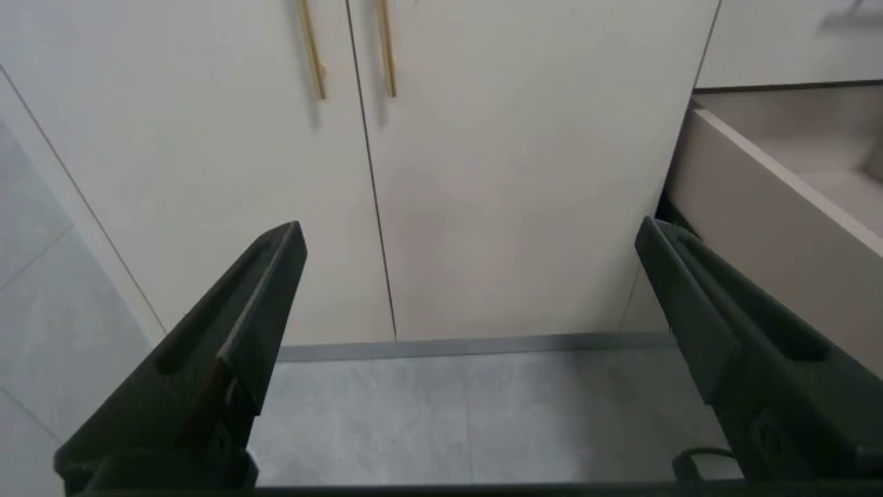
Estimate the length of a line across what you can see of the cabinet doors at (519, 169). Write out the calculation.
True size ≈ 40.4 cm
Edges: (374, 169), (665, 169)
Apparent size = 665 - 374 = 291 px
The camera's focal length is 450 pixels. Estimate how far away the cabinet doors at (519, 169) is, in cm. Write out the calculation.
Distance from the camera = focal length × true size / apparent size = 450 × 40.4 / 291 = 62.5 cm
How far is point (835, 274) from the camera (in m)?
0.388
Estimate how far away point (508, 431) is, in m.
0.802
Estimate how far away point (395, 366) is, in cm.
92.1
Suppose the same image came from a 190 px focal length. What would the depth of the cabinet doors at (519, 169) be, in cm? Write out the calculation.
Distance from the camera = focal length × true size / apparent size = 190 × 40.4 / 291 = 26.4 cm
